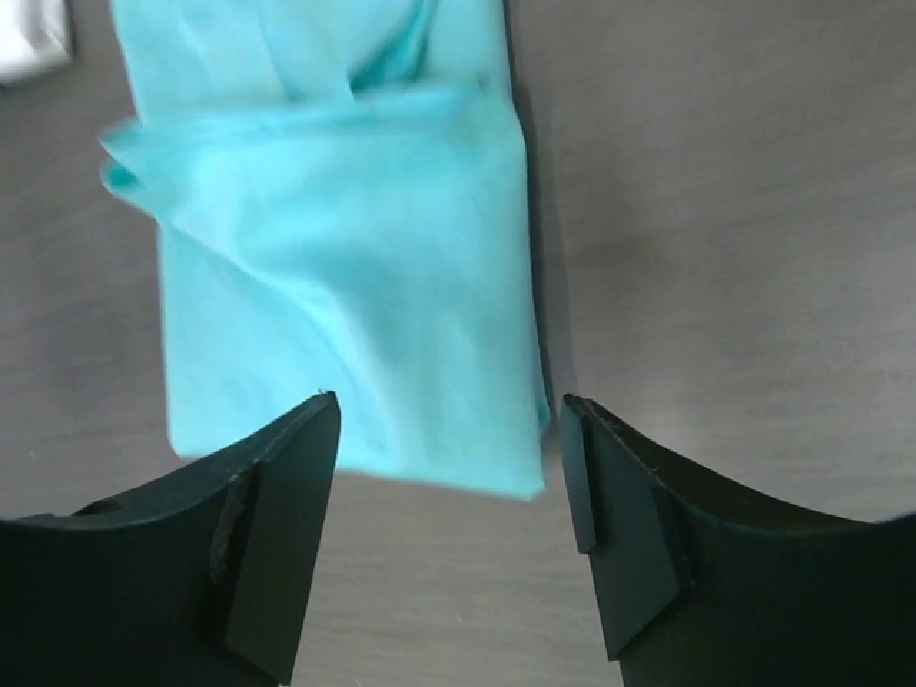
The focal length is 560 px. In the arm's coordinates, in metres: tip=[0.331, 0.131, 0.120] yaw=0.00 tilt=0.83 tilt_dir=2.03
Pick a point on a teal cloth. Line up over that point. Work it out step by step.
Teal cloth: pixel (322, 150)
Going straight down, the gripper lands at: (564, 351)
Offset right in the picture ~ -0.104 m
Offset up in the picture ~ 0.088 m
Picture right, in the arm's axes = (cos(yaw), sin(yaw)) = (cos(0.00), sin(0.00)) = (1.000, 0.000)
Picture up, in the arm's axes = (-sin(yaw), cos(yaw)) = (0.000, 1.000)
Move = offset right * picture right + offset up * picture up = -0.104 * (1.000, 0.000) + 0.088 * (0.000, 1.000) = (-0.104, 0.088) m
New position = tip + move = (0.331, 0.131) + (-0.104, 0.088) = (0.227, 0.219) m
Distance to move = sqrt((-0.104)**2 + 0.088**2) = 0.136 m
Lined up to begin with (within 0.02 m)? 0.136 >= 0.02, so no
